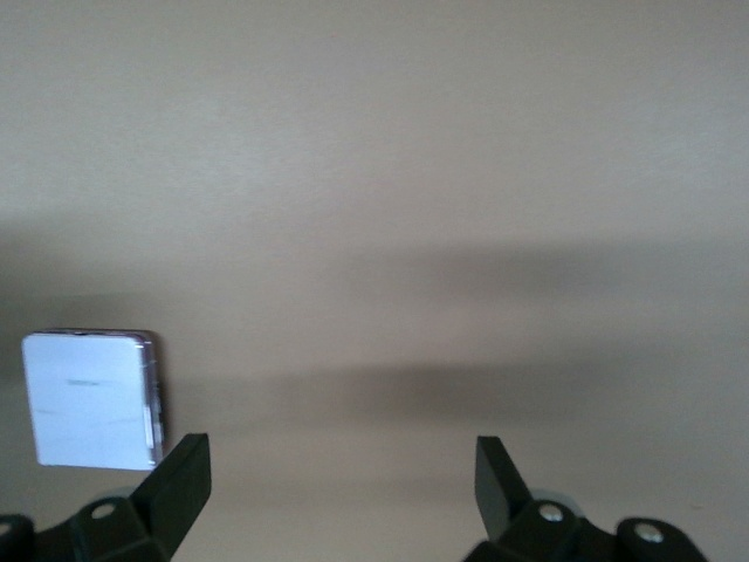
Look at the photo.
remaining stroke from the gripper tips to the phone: 102 mm
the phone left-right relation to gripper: left
